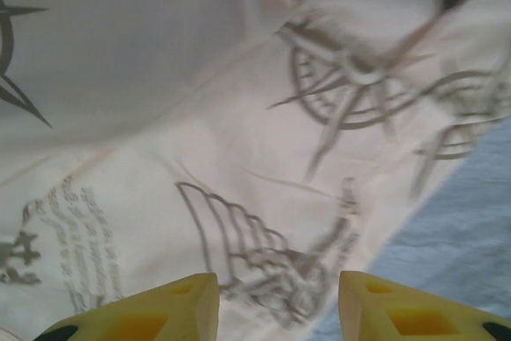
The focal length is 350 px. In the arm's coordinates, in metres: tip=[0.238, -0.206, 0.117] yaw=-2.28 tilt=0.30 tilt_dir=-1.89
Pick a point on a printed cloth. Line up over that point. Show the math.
Printed cloth: pixel (251, 179)
Where the gripper would land: (227, 173)
Gap right in the picture ≈ 0.012 m
Gap up in the picture ≈ -0.005 m
Picture right, in the arm's axes = (cos(yaw), sin(yaw)) = (cos(-2.28), sin(-2.28)) = (-0.651, -0.759)
Picture up, in the arm's axes = (-sin(yaw), cos(yaw)) = (0.759, -0.651)
Move = gap right × picture right + gap up × picture up = 0.012 × (-0.651, -0.759) + (-0.005) × (0.759, -0.651) = (-0.012, -0.006) m
New position = tip + move = (0.238, -0.206) + (-0.012, -0.006) = (0.226, -0.212) m
Length of the move = √((-0.012)² + (-0.006)²) = 0.013 m
Already lined up (within 0.02 m)? 0.013 < 0.02, so yes
